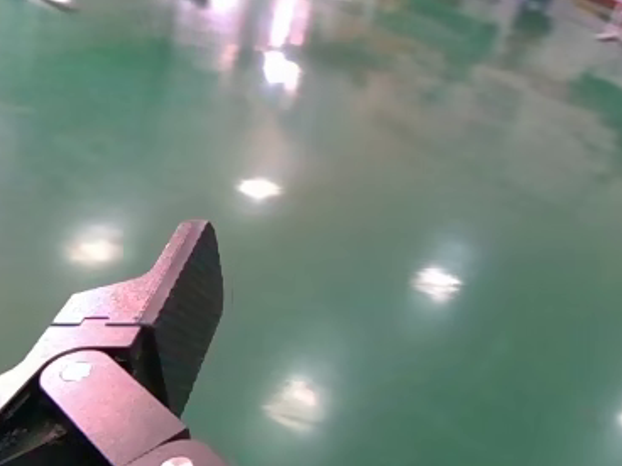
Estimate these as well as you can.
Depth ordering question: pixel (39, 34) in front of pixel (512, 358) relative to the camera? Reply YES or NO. NO.
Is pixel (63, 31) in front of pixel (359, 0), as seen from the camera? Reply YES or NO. YES.
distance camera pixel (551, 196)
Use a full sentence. The distance between the camera and pixel (551, 196) comes out to 2.19m.
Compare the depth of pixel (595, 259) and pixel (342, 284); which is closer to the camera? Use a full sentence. Of the two, pixel (595, 259) and pixel (342, 284), the one nearest the camera is pixel (342, 284).
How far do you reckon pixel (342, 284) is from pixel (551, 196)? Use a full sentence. Between pixel (342, 284) and pixel (551, 196), the distance is 0.87m.
